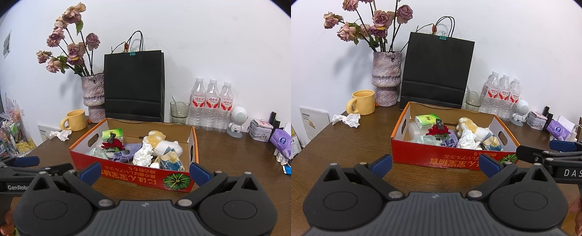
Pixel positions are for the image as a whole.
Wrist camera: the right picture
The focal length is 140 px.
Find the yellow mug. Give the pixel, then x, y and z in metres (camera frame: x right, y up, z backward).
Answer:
(363, 102), at (-0.277, 0.072, -0.461)

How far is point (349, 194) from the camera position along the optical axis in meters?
0.051

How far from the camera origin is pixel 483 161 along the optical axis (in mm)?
127

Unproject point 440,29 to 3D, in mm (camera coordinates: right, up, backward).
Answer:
(21, 418, -516)

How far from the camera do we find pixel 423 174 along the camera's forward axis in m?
0.291

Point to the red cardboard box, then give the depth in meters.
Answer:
[451, 158], 0.295 meters

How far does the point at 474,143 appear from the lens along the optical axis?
0.367 metres

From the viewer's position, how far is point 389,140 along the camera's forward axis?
15.11 inches

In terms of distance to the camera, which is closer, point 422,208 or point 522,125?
point 422,208

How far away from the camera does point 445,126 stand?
1.113 feet

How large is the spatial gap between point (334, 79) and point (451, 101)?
2.331ft

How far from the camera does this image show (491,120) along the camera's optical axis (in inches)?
20.02

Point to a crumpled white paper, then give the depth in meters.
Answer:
(466, 140), 0.366 meters

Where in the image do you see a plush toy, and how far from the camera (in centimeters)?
(475, 128), 41.0 centimeters

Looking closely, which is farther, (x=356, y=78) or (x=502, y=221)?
(x=356, y=78)

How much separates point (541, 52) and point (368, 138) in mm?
912

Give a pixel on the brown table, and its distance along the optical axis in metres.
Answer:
(345, 145), 0.322 metres

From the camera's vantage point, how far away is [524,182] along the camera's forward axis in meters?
0.060

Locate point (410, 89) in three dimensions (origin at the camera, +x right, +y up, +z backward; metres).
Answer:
(-0.104, 0.129, -0.534)

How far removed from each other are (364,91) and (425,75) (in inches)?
10.80

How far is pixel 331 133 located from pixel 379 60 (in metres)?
0.331

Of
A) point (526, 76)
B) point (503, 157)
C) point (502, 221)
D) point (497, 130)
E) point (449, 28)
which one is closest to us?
point (502, 221)

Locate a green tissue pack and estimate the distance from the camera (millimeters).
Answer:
(428, 121), 381 millimeters
